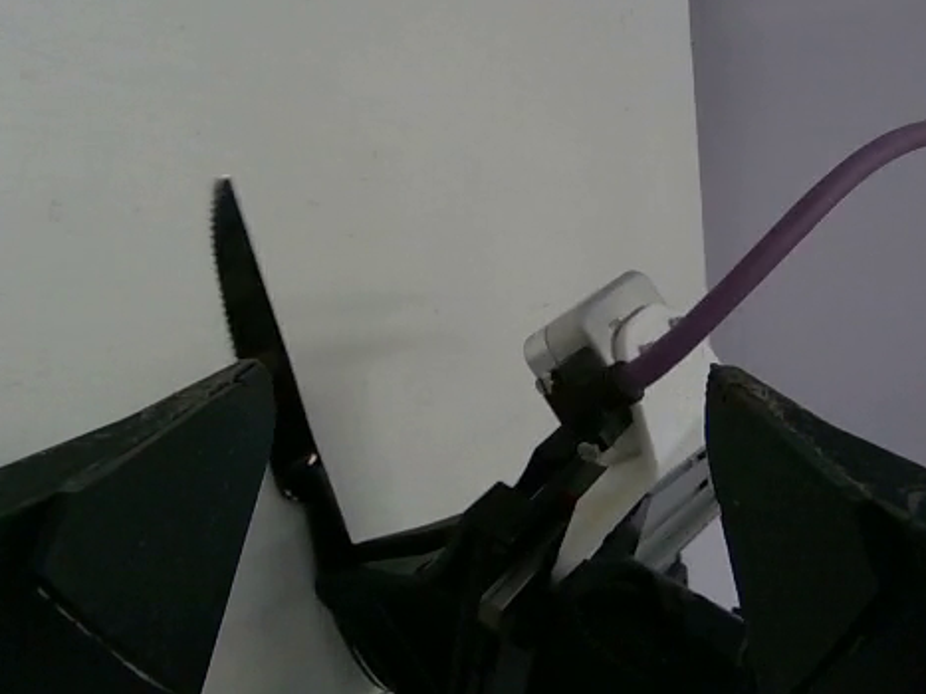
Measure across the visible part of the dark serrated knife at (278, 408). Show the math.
Physical span ≈ 14.5 cm
Edges: (212, 209), (332, 568)
Apparent span = √((332 − 212)² + (568 − 209)²) = 379 px
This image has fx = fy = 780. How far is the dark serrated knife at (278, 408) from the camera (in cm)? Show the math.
Distance from the camera = focal length × physical span ÷ apparent span = 780 × 14.5 ÷ 379 = 29.8 cm
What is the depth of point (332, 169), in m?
0.32
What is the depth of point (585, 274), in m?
0.53
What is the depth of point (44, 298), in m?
0.22
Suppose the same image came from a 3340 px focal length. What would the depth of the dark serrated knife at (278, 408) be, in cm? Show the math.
Distance from the camera = focal length × physical span ÷ apparent span = 3340 × 14.5 ÷ 379 = 127.8 cm
